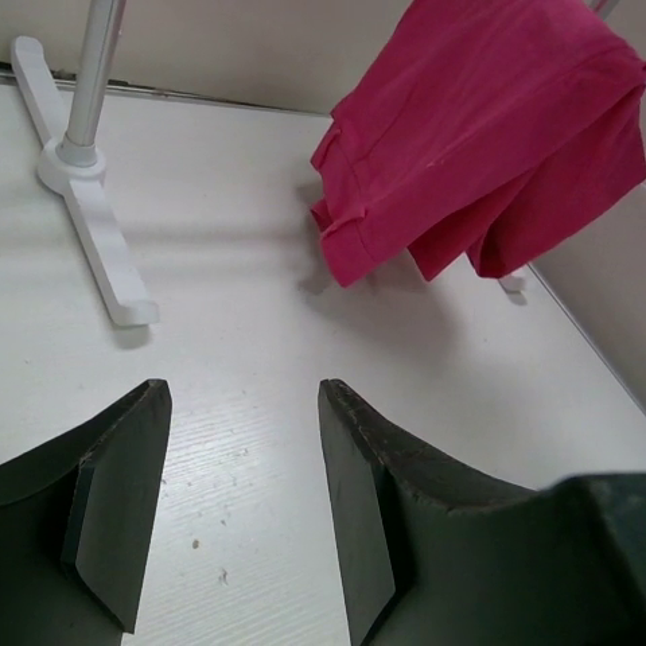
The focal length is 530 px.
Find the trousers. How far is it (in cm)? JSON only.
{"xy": [487, 121], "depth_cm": 38.6}
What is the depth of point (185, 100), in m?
0.644
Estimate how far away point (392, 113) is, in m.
0.487
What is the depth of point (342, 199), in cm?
52.0
